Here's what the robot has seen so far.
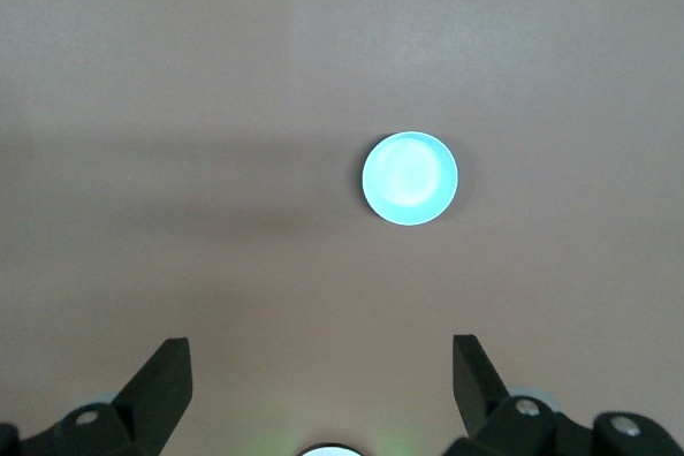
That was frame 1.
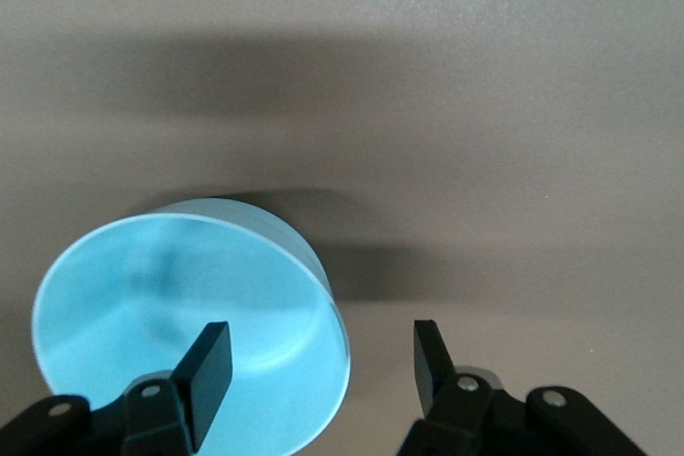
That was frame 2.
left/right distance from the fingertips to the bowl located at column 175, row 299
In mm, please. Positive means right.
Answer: -73
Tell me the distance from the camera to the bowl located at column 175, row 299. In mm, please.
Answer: 212
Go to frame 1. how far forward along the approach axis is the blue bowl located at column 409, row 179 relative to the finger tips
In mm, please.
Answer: 430
